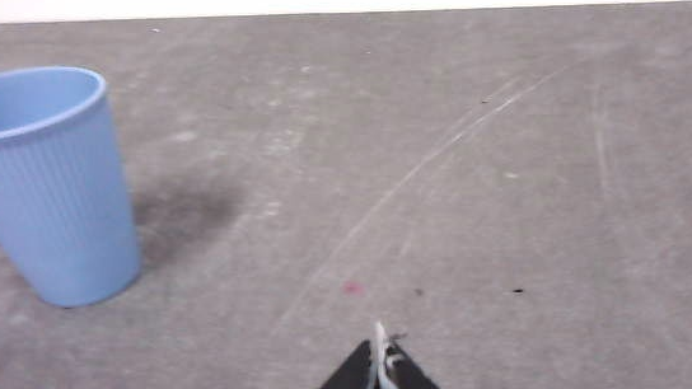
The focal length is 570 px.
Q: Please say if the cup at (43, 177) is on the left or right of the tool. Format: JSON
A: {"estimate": "left"}
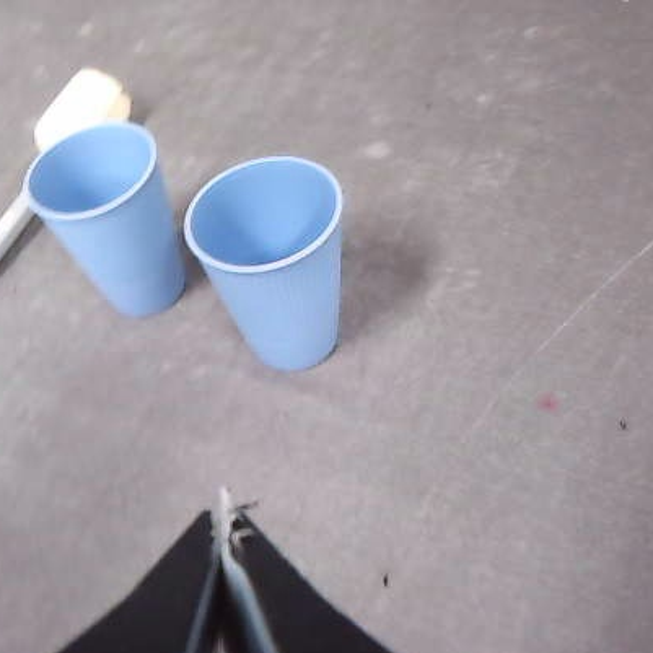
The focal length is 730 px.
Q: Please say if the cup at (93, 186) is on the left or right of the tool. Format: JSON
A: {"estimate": "left"}
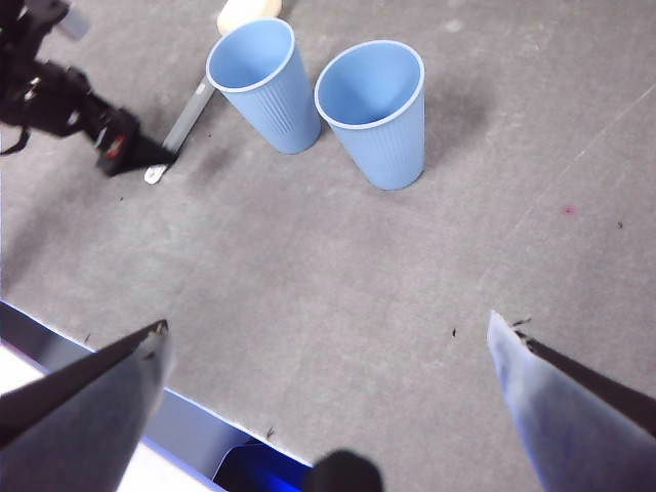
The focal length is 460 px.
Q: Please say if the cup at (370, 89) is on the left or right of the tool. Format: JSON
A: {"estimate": "right"}
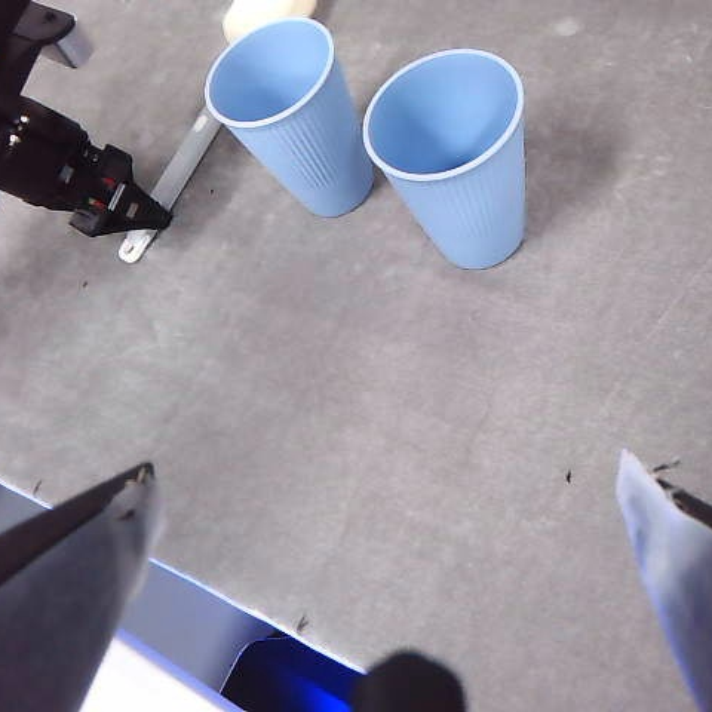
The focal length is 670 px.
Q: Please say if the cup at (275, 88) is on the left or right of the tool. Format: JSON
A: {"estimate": "left"}
